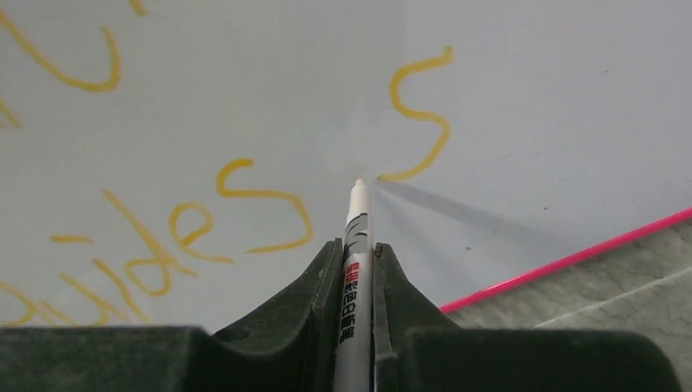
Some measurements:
From this vantage point, how far off is the spot at [316, 42], in inches?
Answer: 6
Measure the straight-line distance from the spot at [140, 228] to the spot at [253, 95]. Answer in inches.
Answer: 4
What's the distance from my viewpoint to the spot at [253, 95], in inches?
Answer: 7
